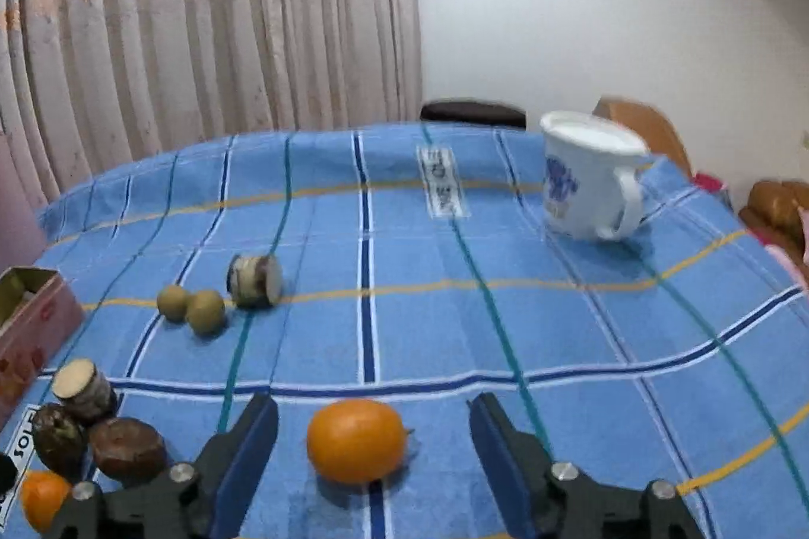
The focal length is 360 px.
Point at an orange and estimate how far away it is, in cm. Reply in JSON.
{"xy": [356, 449], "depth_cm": 12.7}
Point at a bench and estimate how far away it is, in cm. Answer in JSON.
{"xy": [561, 329], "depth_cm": 19.8}
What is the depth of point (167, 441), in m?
0.15
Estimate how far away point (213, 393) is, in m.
0.18
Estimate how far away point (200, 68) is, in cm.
101.1
